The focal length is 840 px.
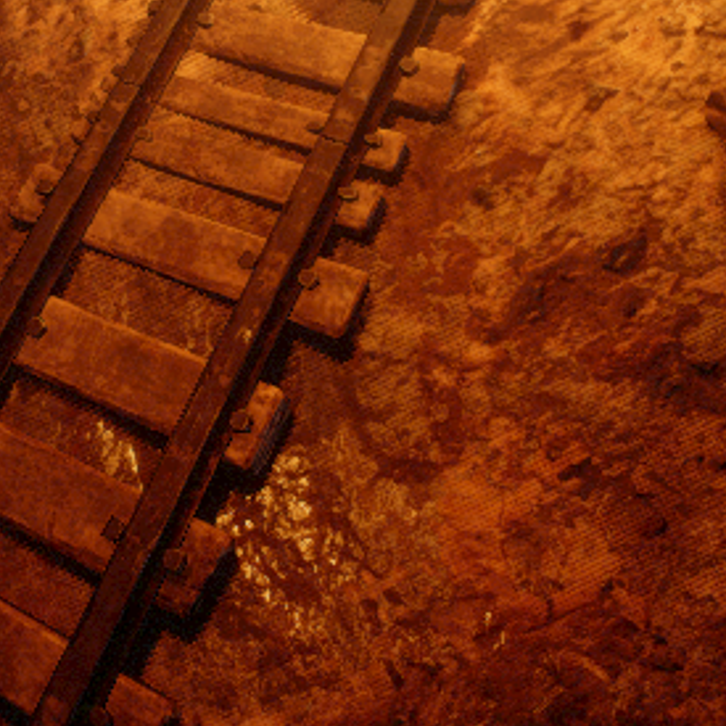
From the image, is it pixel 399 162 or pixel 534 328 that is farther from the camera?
pixel 399 162

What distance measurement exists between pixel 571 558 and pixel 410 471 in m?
0.43

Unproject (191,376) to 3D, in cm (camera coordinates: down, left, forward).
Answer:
(3, 50, 236)

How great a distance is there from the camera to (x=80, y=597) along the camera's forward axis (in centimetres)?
230

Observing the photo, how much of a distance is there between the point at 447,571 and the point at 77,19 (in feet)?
7.20

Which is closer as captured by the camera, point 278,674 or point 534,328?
point 278,674

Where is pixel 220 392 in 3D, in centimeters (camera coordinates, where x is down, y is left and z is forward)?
(7, 39, 225)

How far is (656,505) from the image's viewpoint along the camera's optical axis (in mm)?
2337

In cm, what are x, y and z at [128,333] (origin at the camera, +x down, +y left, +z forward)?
(-9, 70, 241)

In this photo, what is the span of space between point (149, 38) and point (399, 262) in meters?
1.11

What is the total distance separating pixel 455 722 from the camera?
7.06 feet

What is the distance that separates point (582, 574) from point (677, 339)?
0.64 m

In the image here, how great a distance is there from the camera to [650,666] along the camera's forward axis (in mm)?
2252

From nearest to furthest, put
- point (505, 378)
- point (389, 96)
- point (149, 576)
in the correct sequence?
point (149, 576)
point (505, 378)
point (389, 96)

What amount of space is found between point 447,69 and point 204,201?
0.84m

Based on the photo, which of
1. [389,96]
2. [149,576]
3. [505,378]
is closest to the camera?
[149,576]

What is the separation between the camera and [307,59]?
8.80 feet

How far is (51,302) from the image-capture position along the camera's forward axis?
8.05 feet

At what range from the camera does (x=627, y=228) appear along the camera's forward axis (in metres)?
2.45

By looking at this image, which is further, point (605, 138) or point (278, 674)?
point (605, 138)

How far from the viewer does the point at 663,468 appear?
2.35m

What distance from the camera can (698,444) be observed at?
2349 mm

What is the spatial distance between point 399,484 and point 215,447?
1.68ft
